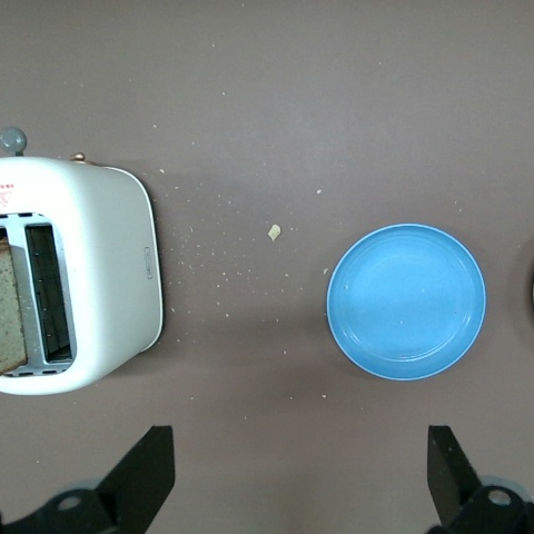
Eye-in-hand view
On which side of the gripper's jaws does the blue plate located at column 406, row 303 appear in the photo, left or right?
Right
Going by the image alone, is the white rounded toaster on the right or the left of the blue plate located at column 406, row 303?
Left
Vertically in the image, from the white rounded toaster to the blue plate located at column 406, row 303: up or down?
Down
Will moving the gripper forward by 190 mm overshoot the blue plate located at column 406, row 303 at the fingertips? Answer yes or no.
No
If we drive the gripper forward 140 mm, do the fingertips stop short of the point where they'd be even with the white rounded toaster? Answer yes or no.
Yes
